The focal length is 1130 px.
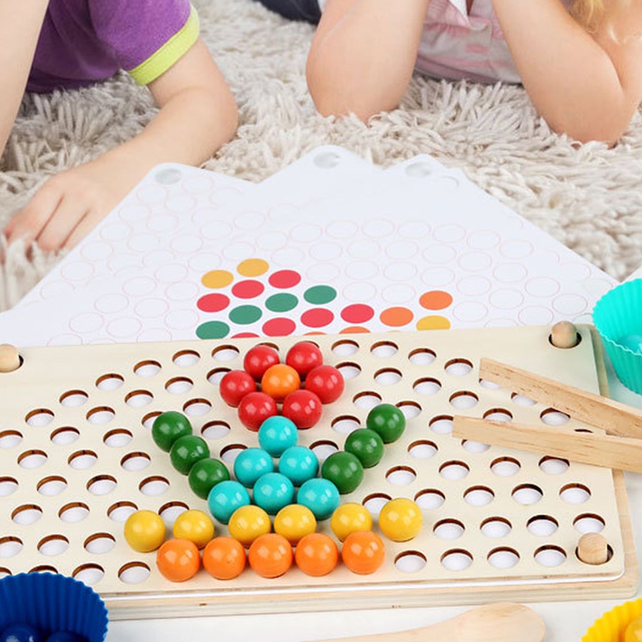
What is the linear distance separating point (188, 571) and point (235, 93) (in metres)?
0.67

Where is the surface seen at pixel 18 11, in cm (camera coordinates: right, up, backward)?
(-25, 25, -93)

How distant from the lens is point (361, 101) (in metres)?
1.00

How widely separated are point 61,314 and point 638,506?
0.35m

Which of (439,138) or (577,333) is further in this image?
(439,138)

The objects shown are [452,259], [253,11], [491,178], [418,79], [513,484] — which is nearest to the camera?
[513,484]

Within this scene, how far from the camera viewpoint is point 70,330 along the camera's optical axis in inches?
26.2

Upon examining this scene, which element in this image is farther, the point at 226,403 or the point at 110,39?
the point at 110,39

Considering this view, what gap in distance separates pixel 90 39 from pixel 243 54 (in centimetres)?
16

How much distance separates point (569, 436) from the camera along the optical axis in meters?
0.52

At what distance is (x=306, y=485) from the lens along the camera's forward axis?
51 centimetres

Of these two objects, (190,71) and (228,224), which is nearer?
(228,224)

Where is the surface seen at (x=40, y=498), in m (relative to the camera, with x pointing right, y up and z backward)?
(-0.13, -0.08, -0.53)

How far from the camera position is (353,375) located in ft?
1.95

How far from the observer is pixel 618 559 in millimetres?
480

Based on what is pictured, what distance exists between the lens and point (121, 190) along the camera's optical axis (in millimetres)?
891

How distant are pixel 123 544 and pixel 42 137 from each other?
1.95 feet

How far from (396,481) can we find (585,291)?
21cm

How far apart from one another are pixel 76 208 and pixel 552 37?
423 mm

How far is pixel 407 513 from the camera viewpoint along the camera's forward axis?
491 millimetres

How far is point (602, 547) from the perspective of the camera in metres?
0.48

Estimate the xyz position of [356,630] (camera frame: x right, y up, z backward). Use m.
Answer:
(0.02, -0.13, -0.47)

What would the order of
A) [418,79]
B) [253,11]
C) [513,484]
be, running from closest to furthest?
1. [513,484]
2. [418,79]
3. [253,11]
